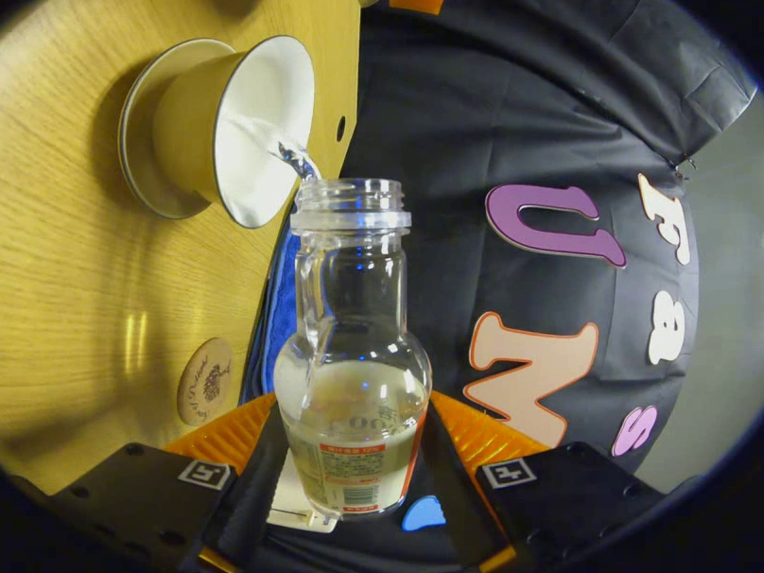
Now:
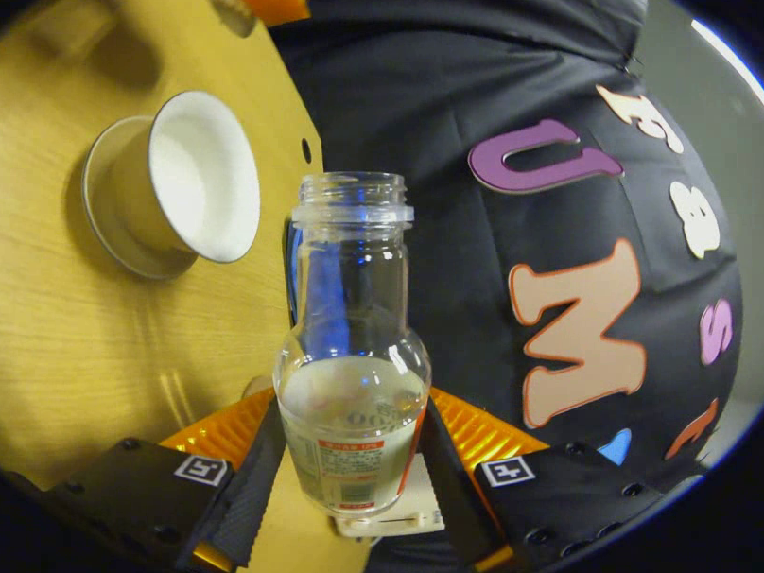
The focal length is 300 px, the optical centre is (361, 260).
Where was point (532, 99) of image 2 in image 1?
[572, 163]
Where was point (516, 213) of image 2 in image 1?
[509, 263]
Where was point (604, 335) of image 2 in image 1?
[538, 401]
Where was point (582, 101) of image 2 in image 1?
[618, 183]
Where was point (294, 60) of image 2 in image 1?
[367, 41]
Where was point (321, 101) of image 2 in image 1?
[377, 91]
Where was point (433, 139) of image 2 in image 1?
[462, 164]
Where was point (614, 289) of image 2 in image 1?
[565, 365]
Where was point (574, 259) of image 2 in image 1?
[543, 326]
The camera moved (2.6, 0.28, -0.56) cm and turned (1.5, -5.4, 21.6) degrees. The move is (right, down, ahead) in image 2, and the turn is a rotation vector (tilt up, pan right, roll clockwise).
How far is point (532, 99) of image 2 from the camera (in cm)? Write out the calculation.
In image 1: (572, 163)
Lens distortion: too large to triangulate
Depth by eye ≈ 65.1 cm
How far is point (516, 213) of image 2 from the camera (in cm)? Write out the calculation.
In image 1: (509, 263)
Lens distortion: too large to triangulate
Depth by eye ≈ 55.2 cm
